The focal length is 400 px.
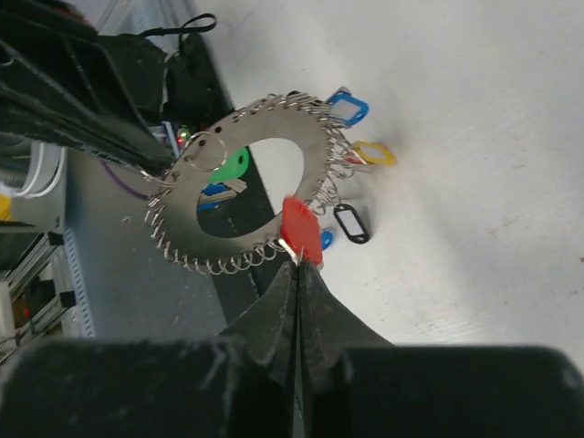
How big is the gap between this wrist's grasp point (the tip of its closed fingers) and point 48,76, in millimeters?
151

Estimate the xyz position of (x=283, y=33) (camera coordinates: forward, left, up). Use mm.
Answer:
(429, 9, 202)

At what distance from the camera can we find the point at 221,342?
35 millimetres

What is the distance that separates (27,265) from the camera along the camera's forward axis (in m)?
0.831

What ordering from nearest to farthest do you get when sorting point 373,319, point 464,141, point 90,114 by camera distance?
point 90,114 → point 464,141 → point 373,319

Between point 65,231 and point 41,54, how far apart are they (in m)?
0.652

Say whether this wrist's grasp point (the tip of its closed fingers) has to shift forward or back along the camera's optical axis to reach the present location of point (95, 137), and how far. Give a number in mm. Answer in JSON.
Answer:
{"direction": "forward", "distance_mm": 42}

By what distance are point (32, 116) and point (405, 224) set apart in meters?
0.273

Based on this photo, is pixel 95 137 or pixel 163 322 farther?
pixel 163 322

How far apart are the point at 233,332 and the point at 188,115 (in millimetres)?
437

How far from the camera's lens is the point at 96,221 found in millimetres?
684

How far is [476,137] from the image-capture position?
304 mm

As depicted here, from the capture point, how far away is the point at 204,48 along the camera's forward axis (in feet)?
1.668

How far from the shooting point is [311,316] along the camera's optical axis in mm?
91

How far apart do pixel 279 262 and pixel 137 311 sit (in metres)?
0.296

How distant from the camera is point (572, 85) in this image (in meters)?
0.265

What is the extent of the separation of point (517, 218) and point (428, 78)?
0.136 meters

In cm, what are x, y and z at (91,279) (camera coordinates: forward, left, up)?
(69.3, 35.0, -10.6)

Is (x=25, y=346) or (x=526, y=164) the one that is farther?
(x=25, y=346)

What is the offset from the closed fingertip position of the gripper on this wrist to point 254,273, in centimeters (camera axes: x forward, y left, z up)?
(30.2, 4.6, -4.3)

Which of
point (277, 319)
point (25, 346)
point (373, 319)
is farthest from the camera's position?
point (25, 346)

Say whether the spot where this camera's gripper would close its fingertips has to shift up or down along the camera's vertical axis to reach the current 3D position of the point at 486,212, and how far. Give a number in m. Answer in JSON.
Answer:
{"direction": "up", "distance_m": 0.024}

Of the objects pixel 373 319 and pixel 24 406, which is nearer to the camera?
pixel 24 406

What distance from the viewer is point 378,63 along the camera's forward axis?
1.177ft

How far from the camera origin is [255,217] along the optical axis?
45.3 centimetres

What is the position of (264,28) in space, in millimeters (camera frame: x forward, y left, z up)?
(447, 31, 215)

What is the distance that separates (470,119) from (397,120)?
6.2 cm
